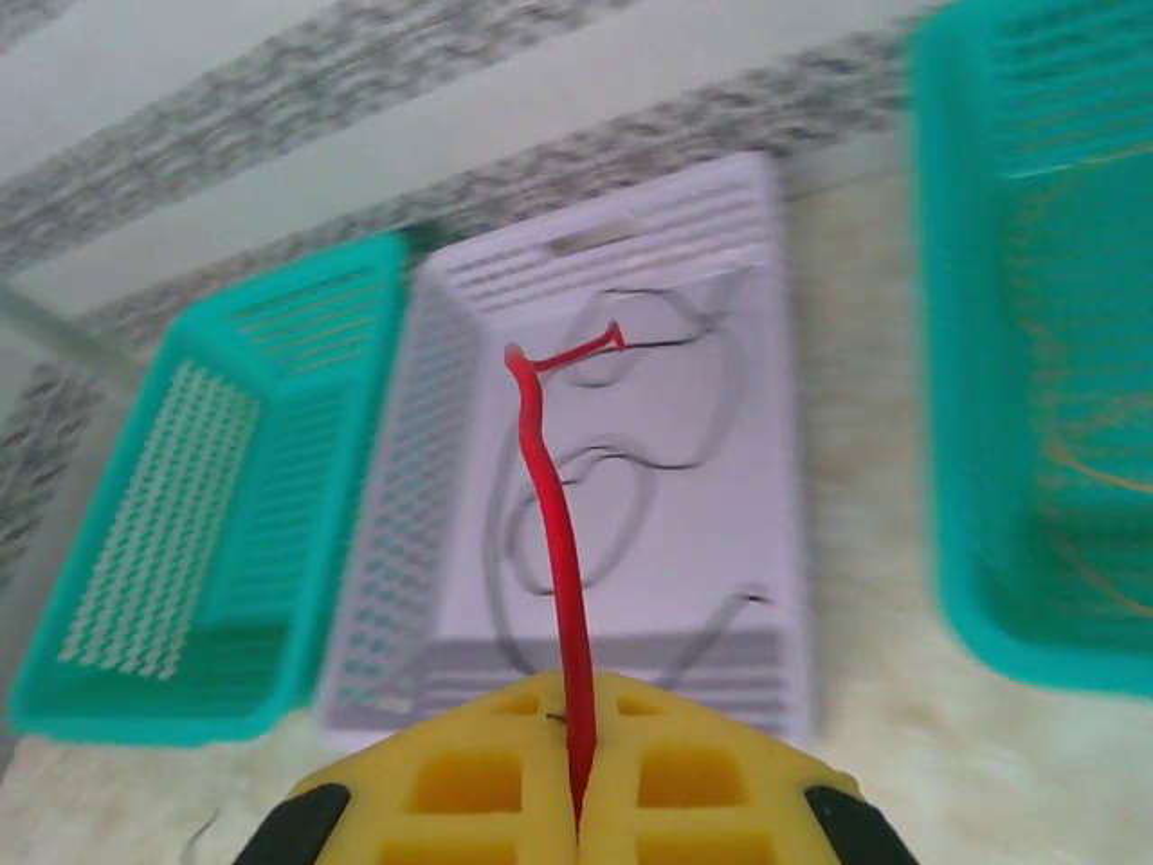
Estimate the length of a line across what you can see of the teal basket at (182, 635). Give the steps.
Actual span ~ 35.2 cm
Edges: (139, 742), (350, 244)
Span in the image = sqrt((350 - 139)**2 + (742 - 244)**2) = 541 px
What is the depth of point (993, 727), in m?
0.306
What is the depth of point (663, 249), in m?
0.482
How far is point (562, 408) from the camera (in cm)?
49.9
